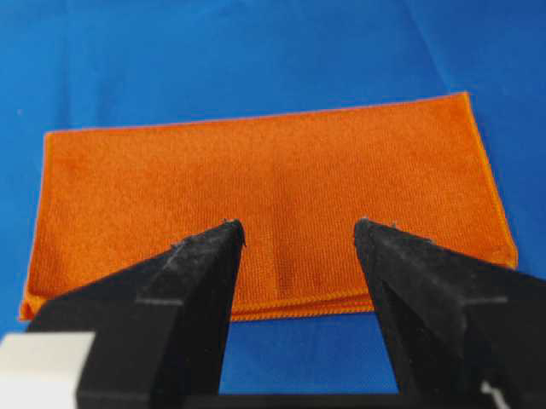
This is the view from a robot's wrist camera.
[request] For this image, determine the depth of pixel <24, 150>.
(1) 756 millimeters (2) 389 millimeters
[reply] 2
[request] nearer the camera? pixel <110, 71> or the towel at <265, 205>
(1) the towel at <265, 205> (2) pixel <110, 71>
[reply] 1
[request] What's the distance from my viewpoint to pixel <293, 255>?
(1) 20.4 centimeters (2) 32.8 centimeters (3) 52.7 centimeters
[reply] 2
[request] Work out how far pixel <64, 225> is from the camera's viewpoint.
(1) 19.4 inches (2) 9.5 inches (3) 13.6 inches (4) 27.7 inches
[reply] 3
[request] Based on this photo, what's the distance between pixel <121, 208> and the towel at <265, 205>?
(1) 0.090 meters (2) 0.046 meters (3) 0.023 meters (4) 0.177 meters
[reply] 1
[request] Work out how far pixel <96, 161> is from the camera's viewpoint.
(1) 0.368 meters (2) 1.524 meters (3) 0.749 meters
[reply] 1
